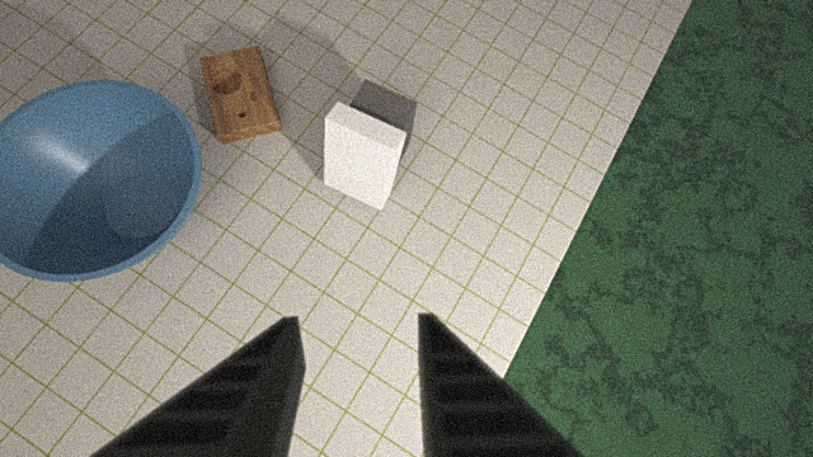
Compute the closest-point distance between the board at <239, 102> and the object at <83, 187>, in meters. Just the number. 0.036
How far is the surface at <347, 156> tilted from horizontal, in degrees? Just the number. 75
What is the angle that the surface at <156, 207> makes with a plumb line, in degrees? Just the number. 90
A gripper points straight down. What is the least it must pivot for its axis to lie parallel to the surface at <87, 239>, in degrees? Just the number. 37
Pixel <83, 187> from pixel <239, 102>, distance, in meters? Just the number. 0.141
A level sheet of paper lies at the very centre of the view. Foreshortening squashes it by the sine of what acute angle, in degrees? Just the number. 74
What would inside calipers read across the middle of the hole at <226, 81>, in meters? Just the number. 0.027
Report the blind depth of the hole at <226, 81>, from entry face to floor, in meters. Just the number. 0.011
